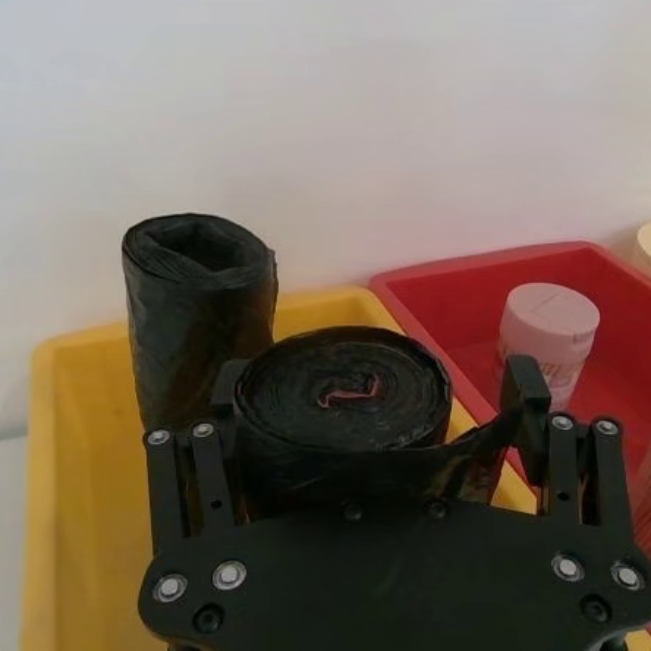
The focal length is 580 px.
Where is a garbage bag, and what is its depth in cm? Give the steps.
Location: (203, 282)
Opposite edges: (130, 326), (273, 313)
Size in pixels = √((273 - 130)² + (326 - 313)²) = 144 px
Real size ≈ 4.6 cm
Depth = focal length · real size / size in pixels = 580 · 4.6 / 144 = 18.5 cm
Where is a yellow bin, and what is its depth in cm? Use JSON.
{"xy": [88, 546], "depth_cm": 25.9}
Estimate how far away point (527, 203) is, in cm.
40.0
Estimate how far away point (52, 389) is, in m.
0.267
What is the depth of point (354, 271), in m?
0.357
